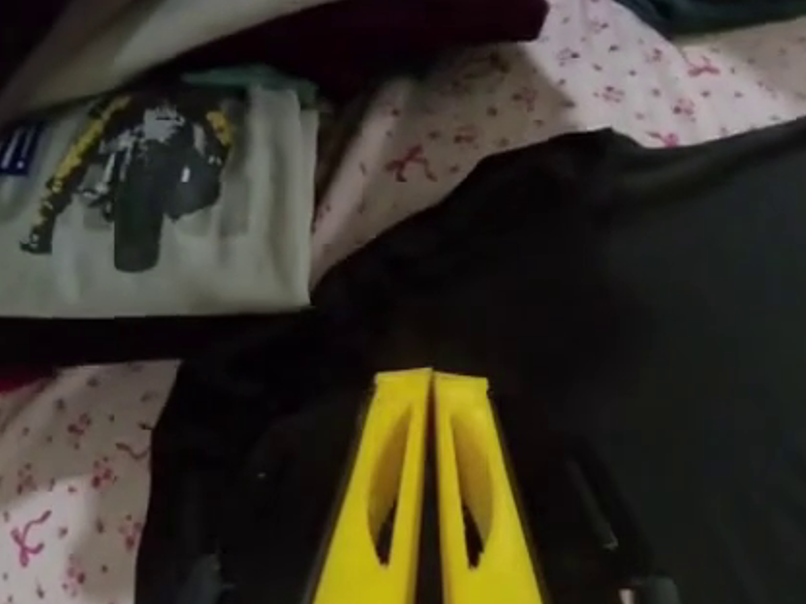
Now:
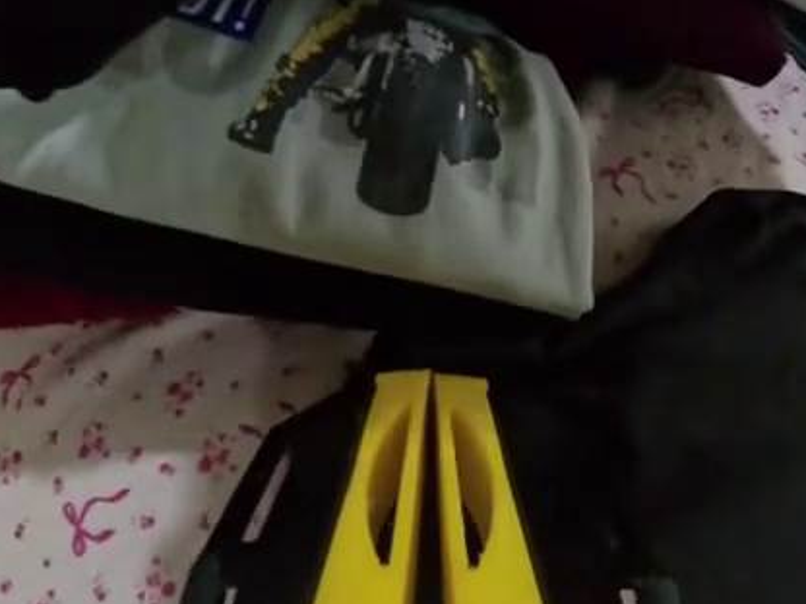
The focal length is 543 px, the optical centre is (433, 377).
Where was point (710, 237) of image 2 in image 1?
[462, 202]
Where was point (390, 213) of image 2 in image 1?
[134, 272]
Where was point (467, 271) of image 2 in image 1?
[199, 299]
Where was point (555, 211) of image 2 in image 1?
[266, 230]
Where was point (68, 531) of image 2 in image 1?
[16, 549]
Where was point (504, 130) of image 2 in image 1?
[226, 176]
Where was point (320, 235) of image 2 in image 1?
[94, 301]
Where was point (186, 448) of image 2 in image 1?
[83, 471]
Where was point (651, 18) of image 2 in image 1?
[386, 19]
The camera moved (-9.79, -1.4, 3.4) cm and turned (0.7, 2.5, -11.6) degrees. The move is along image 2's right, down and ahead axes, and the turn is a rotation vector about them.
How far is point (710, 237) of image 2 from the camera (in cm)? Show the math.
Match in image 1: (462, 202)
Lens distortion: too large to triangulate
Estimated depth ≈ 20.7 cm
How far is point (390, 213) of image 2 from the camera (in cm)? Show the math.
Match in image 1: (134, 272)
Lens distortion: too large to triangulate
Estimated depth ≈ 14.7 cm
